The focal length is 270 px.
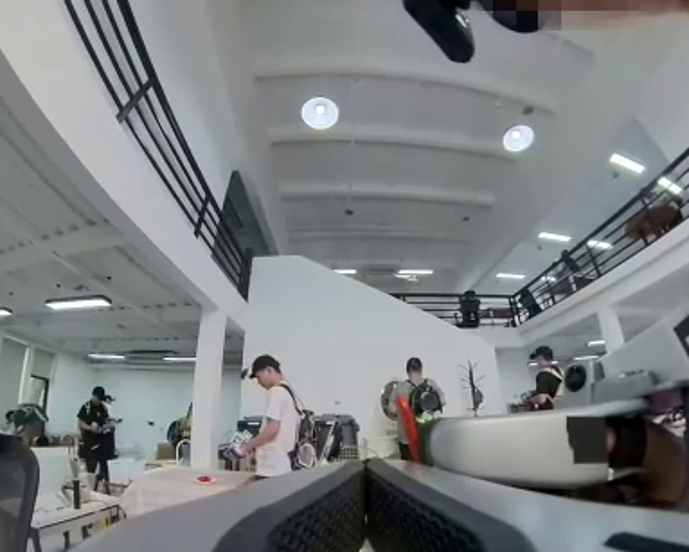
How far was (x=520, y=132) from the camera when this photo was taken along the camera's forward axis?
12.394ft

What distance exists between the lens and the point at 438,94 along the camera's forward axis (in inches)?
170.31

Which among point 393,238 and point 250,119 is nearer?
point 250,119

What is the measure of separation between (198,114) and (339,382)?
3.955 meters

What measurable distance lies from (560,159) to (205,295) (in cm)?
684.4

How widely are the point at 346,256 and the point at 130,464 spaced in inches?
273.74

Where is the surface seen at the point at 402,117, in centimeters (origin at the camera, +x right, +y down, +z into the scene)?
(100.0, -295.2, 477.6)

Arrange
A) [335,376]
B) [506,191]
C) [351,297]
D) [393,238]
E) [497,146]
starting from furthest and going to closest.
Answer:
[393,238], [506,191], [497,146], [351,297], [335,376]

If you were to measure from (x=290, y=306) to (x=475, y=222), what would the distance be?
522.1 centimetres

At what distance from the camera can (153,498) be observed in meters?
1.016

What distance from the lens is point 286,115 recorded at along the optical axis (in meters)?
4.704

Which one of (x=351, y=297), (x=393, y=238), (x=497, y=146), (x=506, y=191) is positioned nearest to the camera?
(x=351, y=297)

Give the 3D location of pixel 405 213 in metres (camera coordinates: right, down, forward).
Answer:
(1.454, -1.553, 6.541)

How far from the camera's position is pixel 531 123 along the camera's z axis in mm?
4287

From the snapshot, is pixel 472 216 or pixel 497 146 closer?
pixel 497 146

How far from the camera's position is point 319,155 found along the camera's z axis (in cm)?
540.7

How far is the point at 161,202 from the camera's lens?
2.115 m

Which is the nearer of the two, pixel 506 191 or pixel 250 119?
pixel 250 119

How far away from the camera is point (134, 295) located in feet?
10.747

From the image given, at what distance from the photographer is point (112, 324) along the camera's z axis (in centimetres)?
402.1

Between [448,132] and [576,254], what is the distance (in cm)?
369.5

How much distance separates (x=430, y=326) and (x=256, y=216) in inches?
158.39

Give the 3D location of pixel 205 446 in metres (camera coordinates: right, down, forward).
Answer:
(-1.486, 1.695, 2.288)
